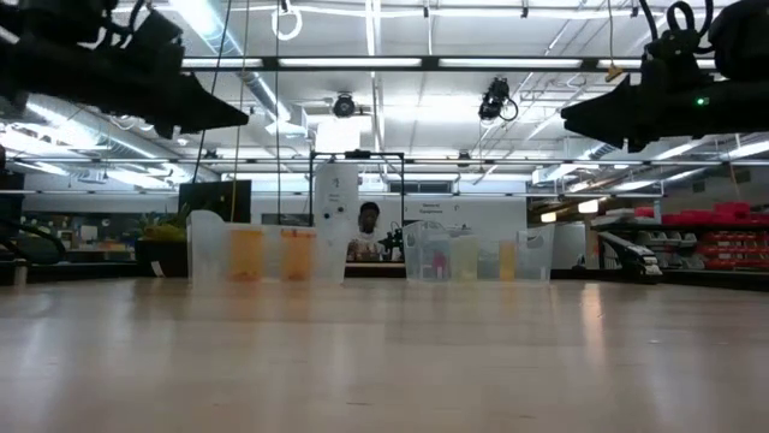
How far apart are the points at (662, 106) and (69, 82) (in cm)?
56.8
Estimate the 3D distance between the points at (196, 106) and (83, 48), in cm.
10.9
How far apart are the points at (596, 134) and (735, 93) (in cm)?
13.7
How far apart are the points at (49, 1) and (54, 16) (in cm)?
1.2
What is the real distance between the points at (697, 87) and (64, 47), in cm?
64.1
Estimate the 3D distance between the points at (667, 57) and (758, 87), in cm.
8.8
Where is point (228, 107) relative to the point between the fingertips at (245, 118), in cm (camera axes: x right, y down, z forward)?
-1.3, -0.8, -2.0
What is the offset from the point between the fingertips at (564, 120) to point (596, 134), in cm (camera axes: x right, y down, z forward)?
4.5, 1.5, 0.6
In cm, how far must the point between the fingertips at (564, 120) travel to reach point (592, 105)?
5.0
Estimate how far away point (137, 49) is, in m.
0.402
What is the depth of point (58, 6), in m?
0.368
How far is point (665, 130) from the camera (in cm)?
42.9
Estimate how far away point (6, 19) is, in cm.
36.5
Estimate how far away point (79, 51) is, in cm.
37.9
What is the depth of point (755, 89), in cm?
39.3
